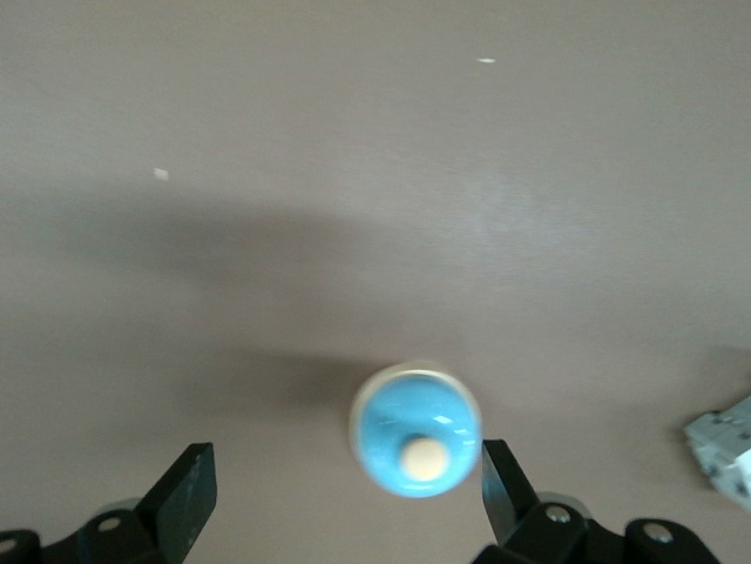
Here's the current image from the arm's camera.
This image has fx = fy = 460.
Is the blue bell less than 0.02 m from where the fingers end?
no
